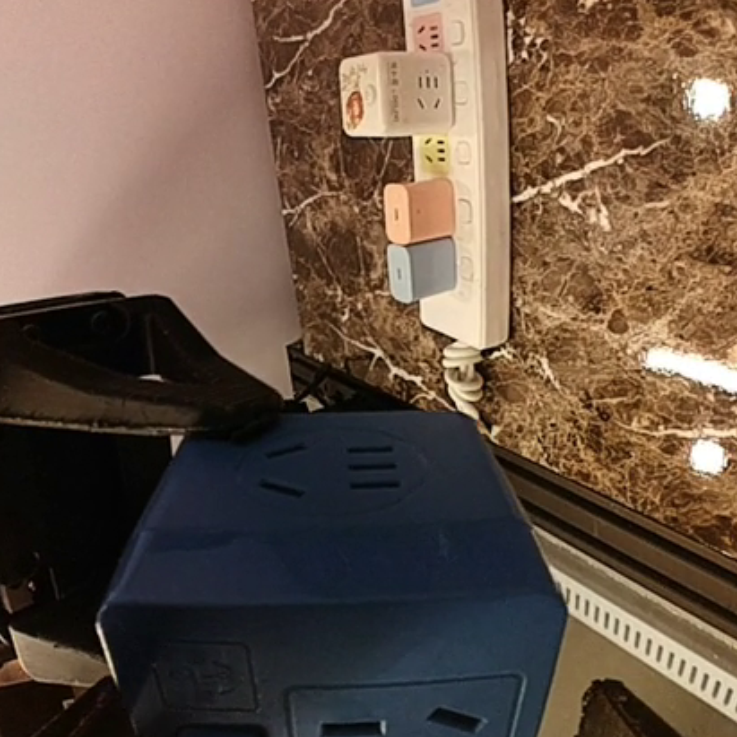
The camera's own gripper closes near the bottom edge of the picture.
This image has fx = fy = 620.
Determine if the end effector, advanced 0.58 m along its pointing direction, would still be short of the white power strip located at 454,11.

No.

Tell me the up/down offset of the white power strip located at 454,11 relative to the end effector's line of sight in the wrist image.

0.173 m up.

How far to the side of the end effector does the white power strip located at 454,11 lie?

0.061 m right.

